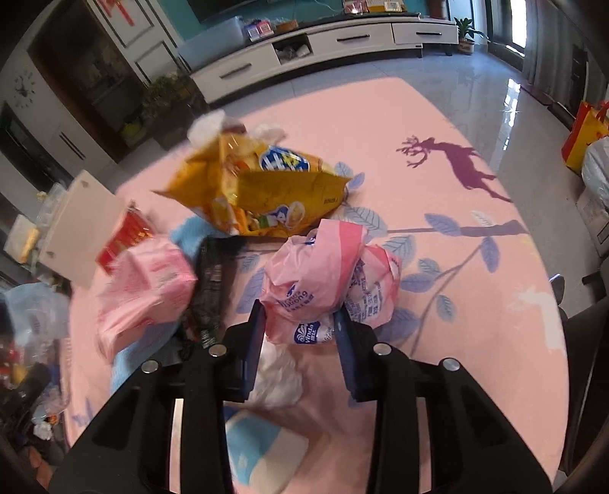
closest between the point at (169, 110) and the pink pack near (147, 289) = the pink pack near (147, 289)
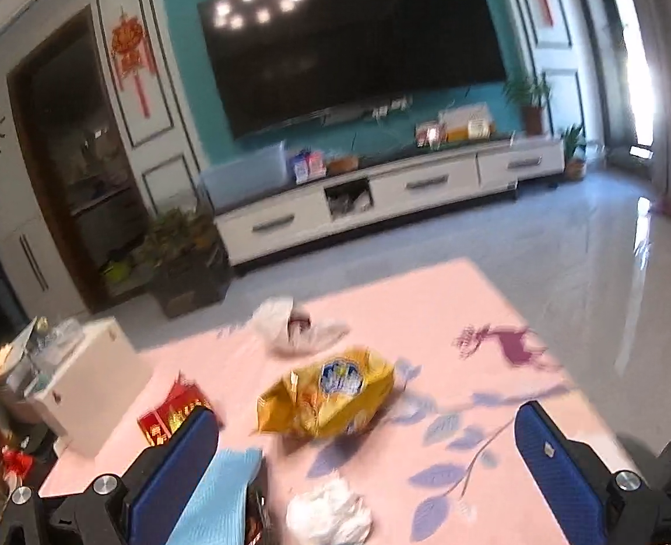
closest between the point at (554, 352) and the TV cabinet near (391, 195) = the point at (554, 352)
